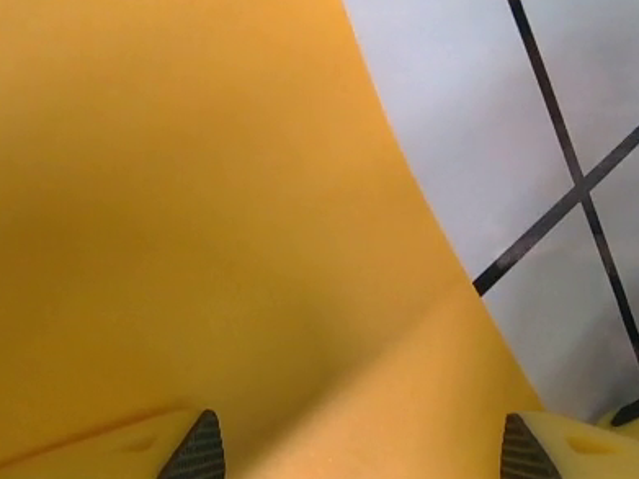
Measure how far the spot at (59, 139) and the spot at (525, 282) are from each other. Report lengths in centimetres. 9.6 centimetres
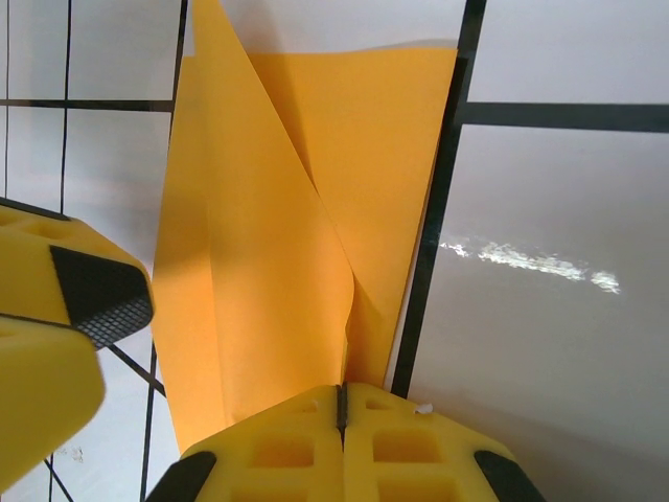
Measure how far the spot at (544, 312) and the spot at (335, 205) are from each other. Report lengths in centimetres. 4.8 centimetres
